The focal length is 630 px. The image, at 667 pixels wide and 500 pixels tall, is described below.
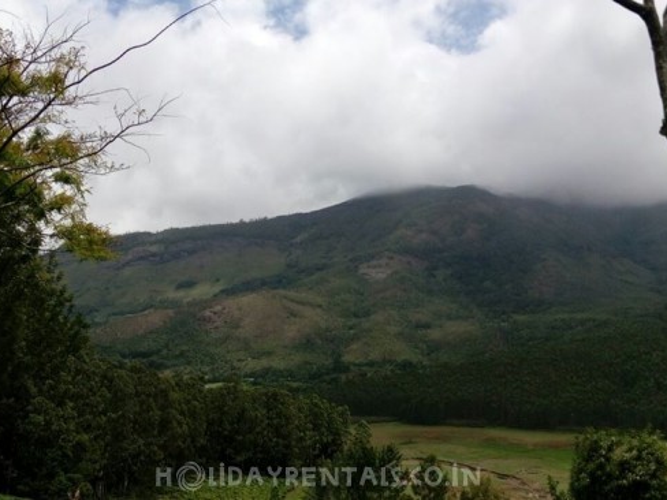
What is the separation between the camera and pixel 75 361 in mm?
42719

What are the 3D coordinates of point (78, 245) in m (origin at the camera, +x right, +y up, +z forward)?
(-4.21, 0.08, 10.20)

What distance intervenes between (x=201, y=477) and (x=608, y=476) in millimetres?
46776

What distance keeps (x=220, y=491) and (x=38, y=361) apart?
45.6m

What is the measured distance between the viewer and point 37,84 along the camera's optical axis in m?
8.66

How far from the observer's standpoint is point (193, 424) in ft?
225

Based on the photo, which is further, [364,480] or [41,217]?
[364,480]

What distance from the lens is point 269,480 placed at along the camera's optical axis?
79.3m

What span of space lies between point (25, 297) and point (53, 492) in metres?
24.4

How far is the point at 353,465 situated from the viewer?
93.2 ft

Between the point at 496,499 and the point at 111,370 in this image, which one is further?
the point at 111,370

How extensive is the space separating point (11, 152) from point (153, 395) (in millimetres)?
56565

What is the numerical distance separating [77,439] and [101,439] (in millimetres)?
11609

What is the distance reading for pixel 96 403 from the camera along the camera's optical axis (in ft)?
150

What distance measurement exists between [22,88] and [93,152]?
145 centimetres

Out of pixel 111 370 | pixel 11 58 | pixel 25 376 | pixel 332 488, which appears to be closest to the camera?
pixel 11 58

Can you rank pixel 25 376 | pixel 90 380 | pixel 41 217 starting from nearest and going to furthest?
pixel 41 217, pixel 25 376, pixel 90 380

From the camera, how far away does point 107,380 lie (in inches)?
2214

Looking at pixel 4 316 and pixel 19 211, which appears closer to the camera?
pixel 19 211

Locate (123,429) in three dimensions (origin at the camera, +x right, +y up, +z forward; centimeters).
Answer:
(-1839, -1574, 5421)

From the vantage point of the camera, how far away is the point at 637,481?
30.6 meters

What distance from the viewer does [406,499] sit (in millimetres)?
26067

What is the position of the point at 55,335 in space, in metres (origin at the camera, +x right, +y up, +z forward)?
(-10.70, -3.29, 23.73)
